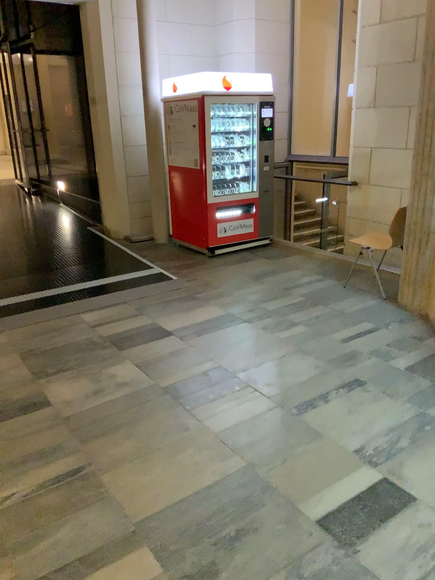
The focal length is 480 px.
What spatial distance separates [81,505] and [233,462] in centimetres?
71

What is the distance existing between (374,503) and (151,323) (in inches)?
91.8

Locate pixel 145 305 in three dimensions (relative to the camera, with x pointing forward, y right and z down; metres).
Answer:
(4.33, -0.64, 0.20)

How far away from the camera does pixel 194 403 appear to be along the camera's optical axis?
111 inches

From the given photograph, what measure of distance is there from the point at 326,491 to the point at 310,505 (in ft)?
0.37

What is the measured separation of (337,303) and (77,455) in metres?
2.63

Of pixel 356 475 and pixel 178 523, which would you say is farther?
pixel 356 475

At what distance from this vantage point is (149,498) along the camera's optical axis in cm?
211

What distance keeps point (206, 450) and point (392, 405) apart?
110 centimetres

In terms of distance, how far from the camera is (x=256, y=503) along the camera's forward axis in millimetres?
2064

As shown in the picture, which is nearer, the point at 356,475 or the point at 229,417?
the point at 356,475

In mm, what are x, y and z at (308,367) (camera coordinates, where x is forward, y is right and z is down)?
(3189, 606, 552)

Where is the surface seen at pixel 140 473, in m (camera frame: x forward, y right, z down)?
(2.26, -0.36, 0.89)

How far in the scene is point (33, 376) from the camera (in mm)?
3166

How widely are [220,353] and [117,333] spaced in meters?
0.89

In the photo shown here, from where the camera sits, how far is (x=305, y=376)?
308 cm

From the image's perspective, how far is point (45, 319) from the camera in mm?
4082

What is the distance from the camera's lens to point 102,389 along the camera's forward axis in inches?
118

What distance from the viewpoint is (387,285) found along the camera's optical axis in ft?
15.0

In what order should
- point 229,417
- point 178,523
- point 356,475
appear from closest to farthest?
1. point 178,523
2. point 356,475
3. point 229,417

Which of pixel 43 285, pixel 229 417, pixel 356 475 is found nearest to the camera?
pixel 356 475

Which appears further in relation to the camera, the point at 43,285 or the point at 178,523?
the point at 43,285

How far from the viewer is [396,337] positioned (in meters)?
3.56
